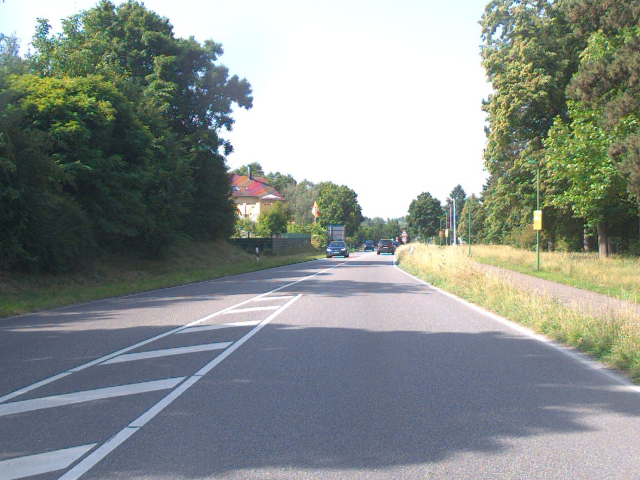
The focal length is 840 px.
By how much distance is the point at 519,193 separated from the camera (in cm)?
5280

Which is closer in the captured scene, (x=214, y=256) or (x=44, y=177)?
(x=44, y=177)

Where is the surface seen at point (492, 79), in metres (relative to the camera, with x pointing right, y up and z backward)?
(10.47, 9.27, -50.20)

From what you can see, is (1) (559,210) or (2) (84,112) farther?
(1) (559,210)

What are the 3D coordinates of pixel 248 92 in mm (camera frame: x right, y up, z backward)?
(-4067, 7982, -48279)

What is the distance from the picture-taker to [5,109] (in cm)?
2556

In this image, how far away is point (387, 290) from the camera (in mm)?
25039

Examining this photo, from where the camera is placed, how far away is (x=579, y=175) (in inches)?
1626

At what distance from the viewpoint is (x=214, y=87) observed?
46606 mm

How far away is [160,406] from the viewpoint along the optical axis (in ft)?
25.8

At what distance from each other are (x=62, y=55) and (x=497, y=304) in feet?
87.4

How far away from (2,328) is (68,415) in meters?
8.82

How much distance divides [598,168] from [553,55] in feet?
48.8

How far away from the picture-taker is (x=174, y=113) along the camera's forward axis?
158 feet

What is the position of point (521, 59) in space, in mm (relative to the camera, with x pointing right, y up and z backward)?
(12253, 10541, -50441)

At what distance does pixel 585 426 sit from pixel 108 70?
3611 centimetres

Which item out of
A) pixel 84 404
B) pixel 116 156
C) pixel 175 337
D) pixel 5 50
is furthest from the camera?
pixel 5 50

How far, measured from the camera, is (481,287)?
20496mm

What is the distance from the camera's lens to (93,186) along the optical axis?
103 feet

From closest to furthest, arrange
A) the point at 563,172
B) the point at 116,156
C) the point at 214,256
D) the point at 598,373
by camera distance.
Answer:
the point at 598,373 < the point at 116,156 < the point at 563,172 < the point at 214,256

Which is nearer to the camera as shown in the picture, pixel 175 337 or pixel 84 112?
pixel 175 337

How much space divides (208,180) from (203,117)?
3.75 meters

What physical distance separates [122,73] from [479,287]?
31979 mm
